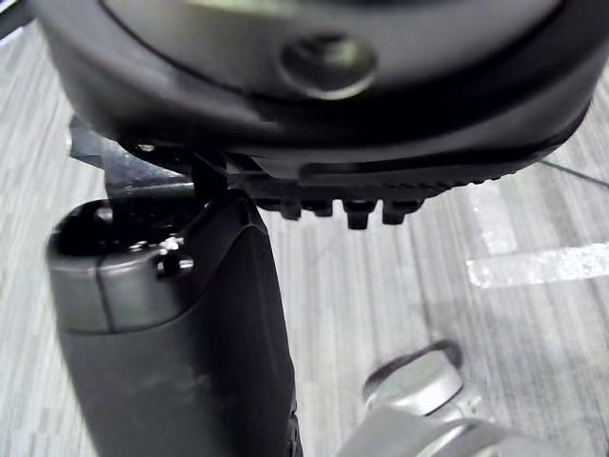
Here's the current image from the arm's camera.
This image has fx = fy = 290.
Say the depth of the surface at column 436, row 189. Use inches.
Approximately 3 inches.

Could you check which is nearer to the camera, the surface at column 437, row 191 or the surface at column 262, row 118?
It looks like the surface at column 262, row 118 is nearer.

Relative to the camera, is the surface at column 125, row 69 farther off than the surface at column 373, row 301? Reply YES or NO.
NO

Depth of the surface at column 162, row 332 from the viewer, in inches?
2 inches, roughly.

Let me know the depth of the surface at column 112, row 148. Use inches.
The camera is 2 inches from the surface at column 112, row 148.

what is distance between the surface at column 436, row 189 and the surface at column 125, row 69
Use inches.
Somewhere around 3 inches.

